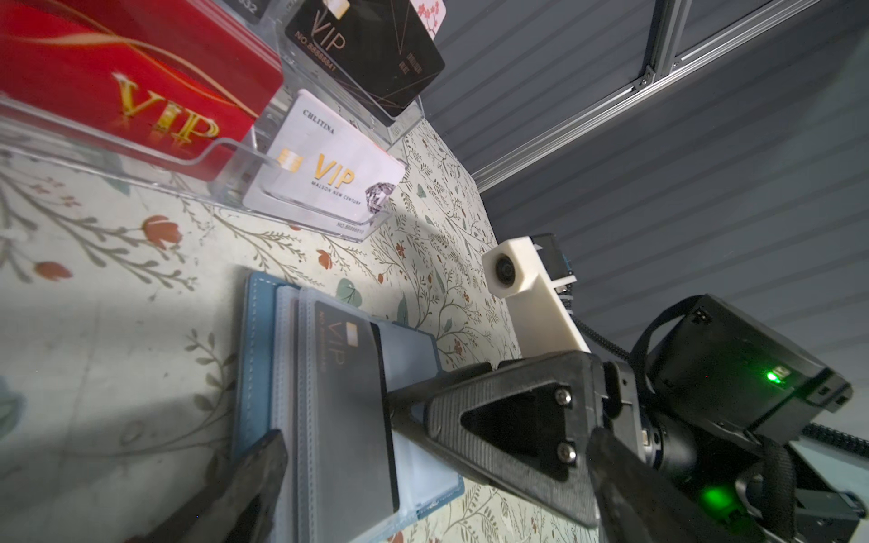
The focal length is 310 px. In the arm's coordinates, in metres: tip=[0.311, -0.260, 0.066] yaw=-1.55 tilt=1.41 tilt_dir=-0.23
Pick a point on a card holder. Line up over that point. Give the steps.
Card holder: pixel (254, 357)
Going straight down, the gripper lands at: (317, 476)
Gap right in the image ~ -0.036 m
Gap up in the image ~ 0.030 m
Image right, in the arm's axes = (cos(yaw), sin(yaw)) = (cos(-1.55), sin(-1.55)) = (0.021, -1.000)
Image up, in the arm's axes = (-sin(yaw), cos(yaw)) = (1.000, 0.021)
Move = gap right * image right + gap up * image up = -0.036 * (0.021, -1.000) + 0.030 * (1.000, 0.021) = (0.029, 0.037) m
Target = tip + move = (0.311, -0.260) + (0.029, 0.037) = (0.340, -0.223) m
Length of the move = sqrt(0.029**2 + 0.037**2) = 0.047 m
Lined up to begin with (within 0.02 m)? 0.047 >= 0.02, so no
